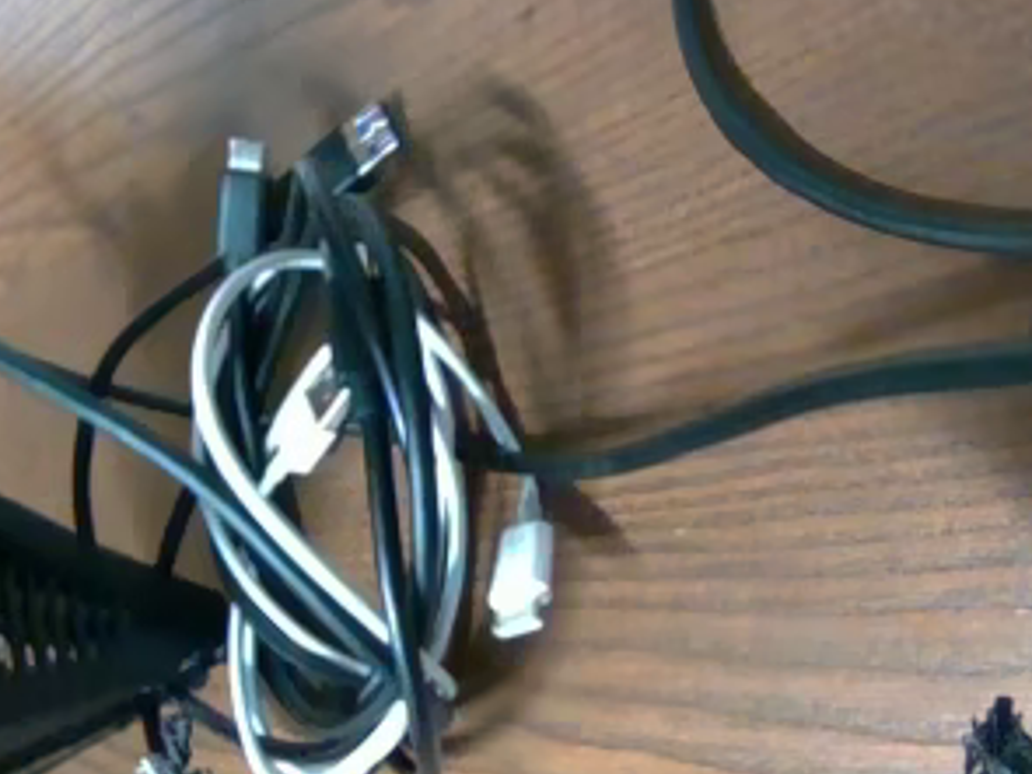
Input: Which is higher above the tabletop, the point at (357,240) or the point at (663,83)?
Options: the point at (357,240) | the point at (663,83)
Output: the point at (357,240)
